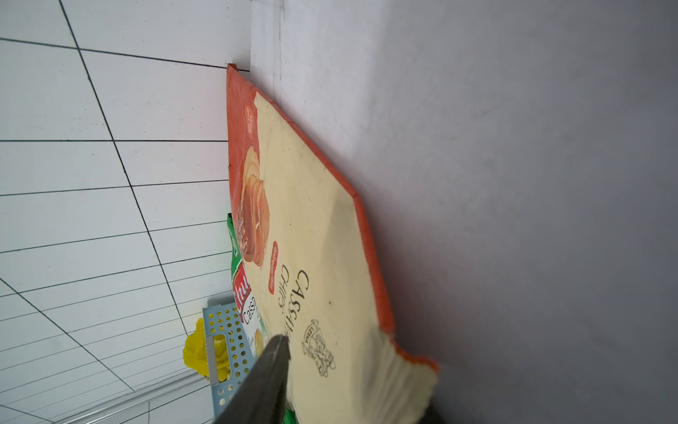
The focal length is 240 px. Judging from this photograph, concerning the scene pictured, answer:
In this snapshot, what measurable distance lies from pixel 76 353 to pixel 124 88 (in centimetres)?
50.8

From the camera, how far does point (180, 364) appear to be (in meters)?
0.664

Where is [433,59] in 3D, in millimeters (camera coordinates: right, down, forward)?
(26, -36, 59)

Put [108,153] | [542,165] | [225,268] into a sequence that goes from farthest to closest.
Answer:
[225,268] → [108,153] → [542,165]

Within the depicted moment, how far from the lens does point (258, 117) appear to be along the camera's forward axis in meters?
0.158

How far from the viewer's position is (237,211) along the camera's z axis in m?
0.264

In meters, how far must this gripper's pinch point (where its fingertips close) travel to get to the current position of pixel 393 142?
0.077

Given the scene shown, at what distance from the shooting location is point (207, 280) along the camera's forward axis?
463 millimetres

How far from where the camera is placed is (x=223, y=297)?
0.524 metres

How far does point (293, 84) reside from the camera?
14.1 centimetres

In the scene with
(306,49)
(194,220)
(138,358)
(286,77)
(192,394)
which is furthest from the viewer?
(192,394)

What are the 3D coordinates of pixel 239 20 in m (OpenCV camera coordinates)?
(-0.082, -0.164, 0.217)

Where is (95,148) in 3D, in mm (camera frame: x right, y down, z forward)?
(-239, -61, 243)

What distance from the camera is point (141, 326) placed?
0.473 m

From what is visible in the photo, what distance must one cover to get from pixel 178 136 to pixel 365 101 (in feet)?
0.859

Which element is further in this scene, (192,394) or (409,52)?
(192,394)

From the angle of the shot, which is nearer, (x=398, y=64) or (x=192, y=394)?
(x=398, y=64)

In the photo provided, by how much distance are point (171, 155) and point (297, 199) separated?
241 millimetres

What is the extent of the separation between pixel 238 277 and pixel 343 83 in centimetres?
36.2

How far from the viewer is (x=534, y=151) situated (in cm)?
4.4

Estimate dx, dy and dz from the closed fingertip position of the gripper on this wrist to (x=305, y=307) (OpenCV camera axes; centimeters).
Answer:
(-1.3, -0.7, 2.2)

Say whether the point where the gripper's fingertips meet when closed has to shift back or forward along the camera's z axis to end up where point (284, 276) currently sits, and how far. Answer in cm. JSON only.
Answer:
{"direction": "forward", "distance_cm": 4.5}

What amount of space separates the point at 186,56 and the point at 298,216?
207 millimetres

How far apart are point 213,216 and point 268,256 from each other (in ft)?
0.779

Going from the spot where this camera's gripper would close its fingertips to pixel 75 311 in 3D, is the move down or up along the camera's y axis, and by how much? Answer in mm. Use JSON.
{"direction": "down", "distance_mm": 98}

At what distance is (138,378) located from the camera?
0.617 m
